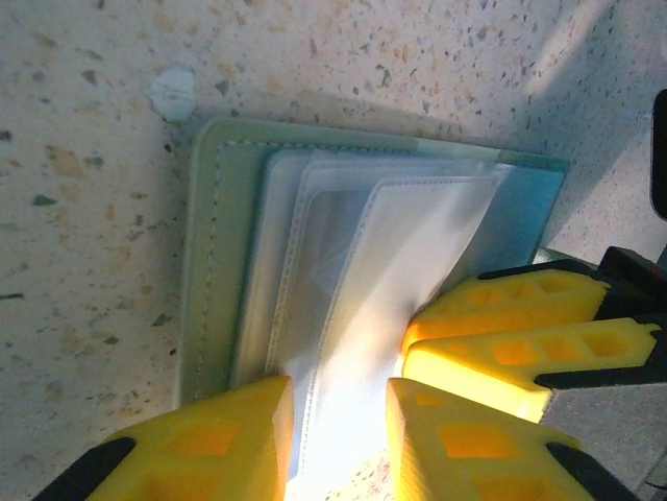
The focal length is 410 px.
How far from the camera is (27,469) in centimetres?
7.1

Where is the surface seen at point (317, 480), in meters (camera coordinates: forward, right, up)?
(0.142, -0.006, -0.081)

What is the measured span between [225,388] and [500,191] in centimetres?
10.8

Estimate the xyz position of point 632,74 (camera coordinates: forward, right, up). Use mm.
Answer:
(189, 140, 82)

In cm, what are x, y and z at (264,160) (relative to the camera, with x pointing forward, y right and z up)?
(7.2, -1.2, 1.6)

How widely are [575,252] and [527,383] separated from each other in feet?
0.622

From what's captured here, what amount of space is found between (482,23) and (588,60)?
0.256 ft

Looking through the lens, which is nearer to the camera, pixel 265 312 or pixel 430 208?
pixel 265 312

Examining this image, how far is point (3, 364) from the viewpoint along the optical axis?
6.2cm

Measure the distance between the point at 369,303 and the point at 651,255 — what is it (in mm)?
518

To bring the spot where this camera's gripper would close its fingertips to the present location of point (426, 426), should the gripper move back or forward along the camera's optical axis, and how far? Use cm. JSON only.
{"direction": "back", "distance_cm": 2.5}

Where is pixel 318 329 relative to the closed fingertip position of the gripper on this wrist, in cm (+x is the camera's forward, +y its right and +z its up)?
(0.5, -0.5, 1.5)

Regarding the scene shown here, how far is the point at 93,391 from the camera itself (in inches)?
2.90

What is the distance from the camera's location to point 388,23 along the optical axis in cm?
8.4

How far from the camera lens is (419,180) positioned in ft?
0.335

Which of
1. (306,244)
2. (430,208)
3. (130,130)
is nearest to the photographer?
(130,130)

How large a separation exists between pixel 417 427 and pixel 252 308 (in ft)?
0.125

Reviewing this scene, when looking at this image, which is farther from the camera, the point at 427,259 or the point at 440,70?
the point at 427,259

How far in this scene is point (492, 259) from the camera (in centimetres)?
15.9

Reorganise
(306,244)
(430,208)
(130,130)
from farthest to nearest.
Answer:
1. (430,208)
2. (306,244)
3. (130,130)

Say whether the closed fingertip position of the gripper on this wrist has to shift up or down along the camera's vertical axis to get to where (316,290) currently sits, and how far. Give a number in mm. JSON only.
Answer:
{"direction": "up", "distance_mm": 25}

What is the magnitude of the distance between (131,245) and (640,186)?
348mm

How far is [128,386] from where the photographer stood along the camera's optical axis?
0.256 ft

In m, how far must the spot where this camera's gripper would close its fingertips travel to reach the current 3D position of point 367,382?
0.038

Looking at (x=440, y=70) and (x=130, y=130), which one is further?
(x=440, y=70)

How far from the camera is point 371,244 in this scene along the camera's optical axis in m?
0.099

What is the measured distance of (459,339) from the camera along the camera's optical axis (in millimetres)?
115
